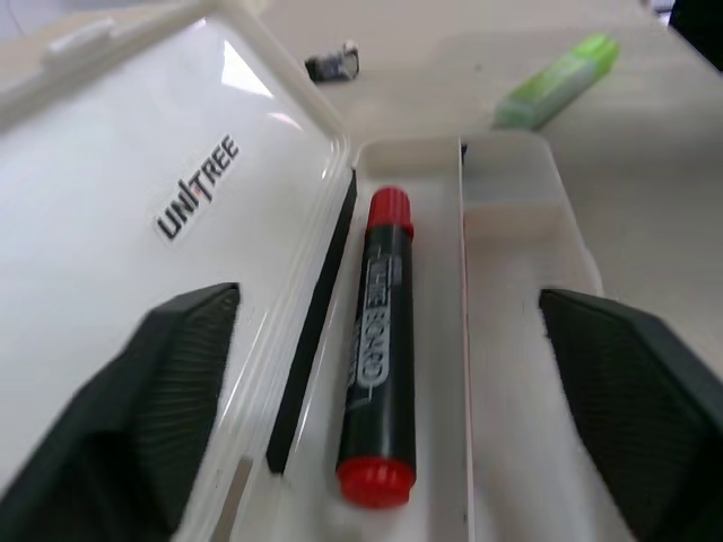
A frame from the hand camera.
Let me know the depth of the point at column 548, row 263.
158mm.
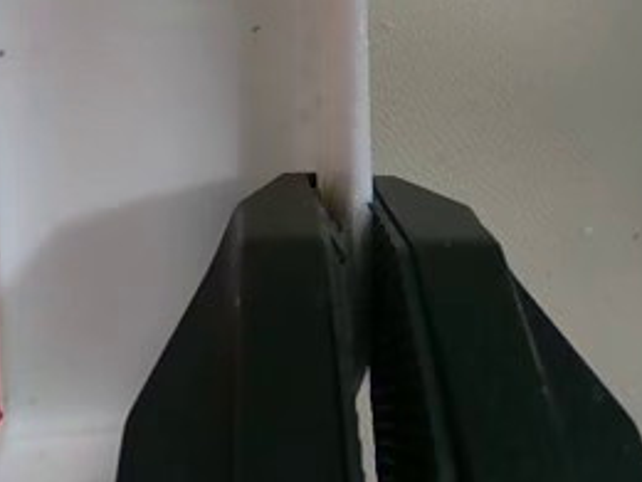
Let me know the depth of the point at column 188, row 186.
110mm.
